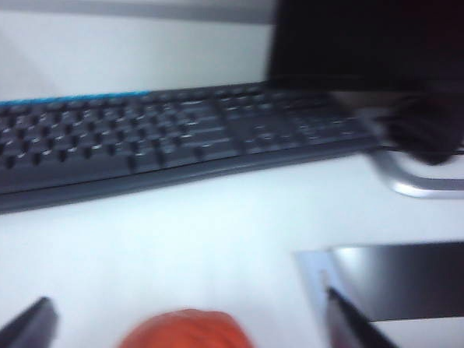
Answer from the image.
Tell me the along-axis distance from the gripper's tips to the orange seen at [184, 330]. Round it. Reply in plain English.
Depth-wise, along the approach, the orange seen at [184, 330] lies in front of the fingers by 3 centimeters.

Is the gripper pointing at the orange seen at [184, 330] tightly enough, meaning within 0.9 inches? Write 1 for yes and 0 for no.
0

